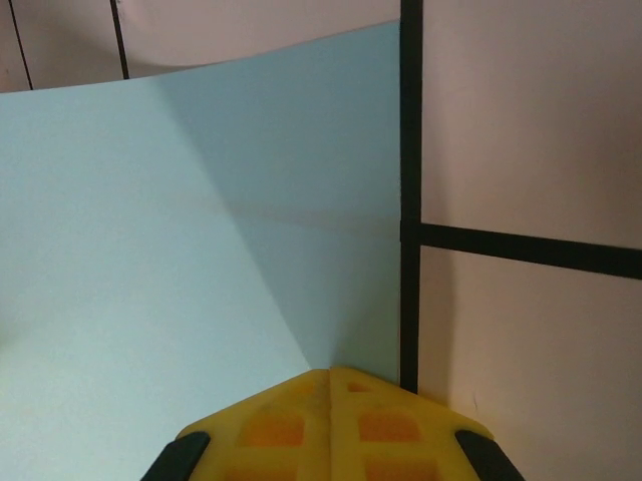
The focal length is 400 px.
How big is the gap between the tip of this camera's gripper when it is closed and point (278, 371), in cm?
2.0

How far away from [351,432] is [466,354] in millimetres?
24

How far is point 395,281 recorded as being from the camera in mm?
76

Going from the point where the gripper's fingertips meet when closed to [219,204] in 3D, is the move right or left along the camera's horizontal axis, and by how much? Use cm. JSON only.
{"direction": "left", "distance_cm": 2.9}

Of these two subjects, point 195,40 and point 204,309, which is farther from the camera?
point 204,309

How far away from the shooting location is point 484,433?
0.063 m

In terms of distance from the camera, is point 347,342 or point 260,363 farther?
point 260,363

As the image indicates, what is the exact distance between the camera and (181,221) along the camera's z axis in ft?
0.398

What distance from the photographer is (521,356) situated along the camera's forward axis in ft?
0.208

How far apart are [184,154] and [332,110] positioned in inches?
2.17

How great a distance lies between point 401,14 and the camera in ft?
0.204

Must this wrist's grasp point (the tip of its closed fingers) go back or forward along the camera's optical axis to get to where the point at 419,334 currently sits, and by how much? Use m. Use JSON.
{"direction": "back", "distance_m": 0.018}

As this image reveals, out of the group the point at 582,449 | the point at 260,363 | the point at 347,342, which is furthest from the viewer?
the point at 260,363

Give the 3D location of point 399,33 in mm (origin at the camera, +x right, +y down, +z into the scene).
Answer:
(13, -34, 63)

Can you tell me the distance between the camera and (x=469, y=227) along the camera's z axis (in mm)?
64

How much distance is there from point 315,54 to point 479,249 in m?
0.047

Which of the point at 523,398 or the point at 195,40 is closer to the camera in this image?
the point at 523,398

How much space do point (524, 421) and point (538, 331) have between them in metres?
0.017

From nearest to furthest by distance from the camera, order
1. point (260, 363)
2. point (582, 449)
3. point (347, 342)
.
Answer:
point (582, 449) < point (347, 342) < point (260, 363)

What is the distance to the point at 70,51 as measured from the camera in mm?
147

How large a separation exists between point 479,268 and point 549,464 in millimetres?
34

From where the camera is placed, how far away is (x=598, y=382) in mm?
57

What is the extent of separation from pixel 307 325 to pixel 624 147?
0.070 metres

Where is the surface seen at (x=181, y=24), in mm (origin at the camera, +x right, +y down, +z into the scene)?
(-35, -56, 99)

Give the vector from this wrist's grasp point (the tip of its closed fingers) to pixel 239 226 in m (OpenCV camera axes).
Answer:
(-0.023, -0.039, 0.011)

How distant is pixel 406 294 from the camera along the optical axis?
0.245ft

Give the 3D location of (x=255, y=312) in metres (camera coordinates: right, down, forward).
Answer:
(-0.018, 0.018, 0.108)
